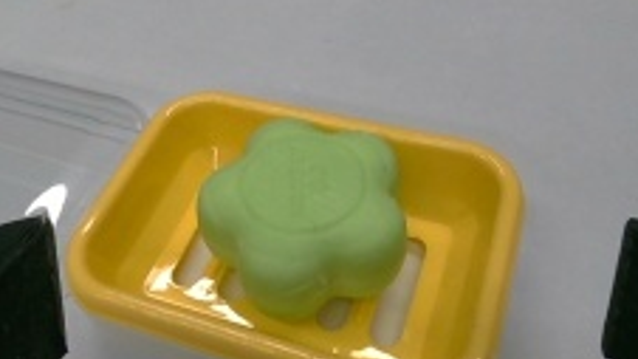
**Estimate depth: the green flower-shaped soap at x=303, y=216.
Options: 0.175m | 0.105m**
0.175m

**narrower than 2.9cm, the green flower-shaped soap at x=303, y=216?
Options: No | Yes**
No

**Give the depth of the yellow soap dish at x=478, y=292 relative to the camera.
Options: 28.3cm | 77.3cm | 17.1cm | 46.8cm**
17.1cm

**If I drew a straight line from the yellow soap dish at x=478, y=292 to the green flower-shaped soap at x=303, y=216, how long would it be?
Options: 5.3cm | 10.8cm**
5.3cm

